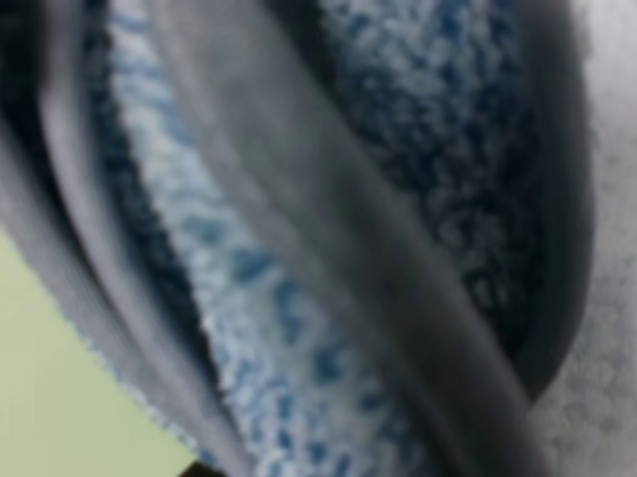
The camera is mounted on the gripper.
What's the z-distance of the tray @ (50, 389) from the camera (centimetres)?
roughly 20.4 centimetres

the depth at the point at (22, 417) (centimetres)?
roughly 20.5 centimetres

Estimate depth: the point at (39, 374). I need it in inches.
roughly 8.0 inches

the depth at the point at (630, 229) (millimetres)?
roughly 213 millimetres

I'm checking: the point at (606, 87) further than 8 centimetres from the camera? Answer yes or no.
yes

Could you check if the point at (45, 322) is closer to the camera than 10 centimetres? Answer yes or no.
no

